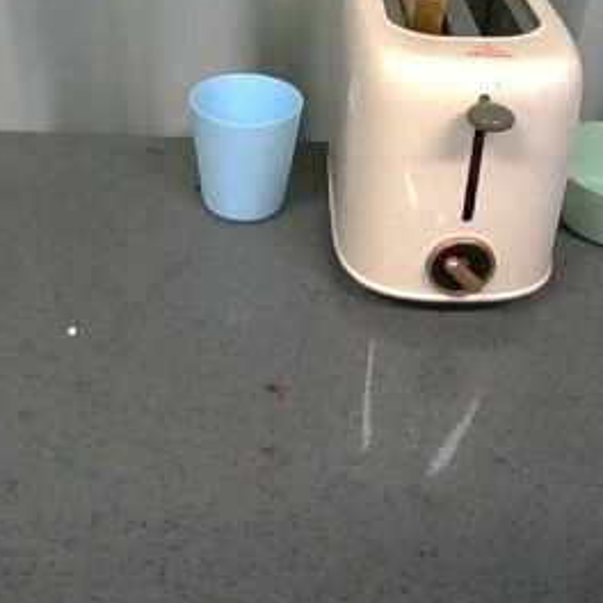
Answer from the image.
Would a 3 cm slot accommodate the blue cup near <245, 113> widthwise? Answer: No.
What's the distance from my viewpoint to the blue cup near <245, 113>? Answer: 65 cm.
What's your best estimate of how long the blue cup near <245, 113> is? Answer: 10 cm.
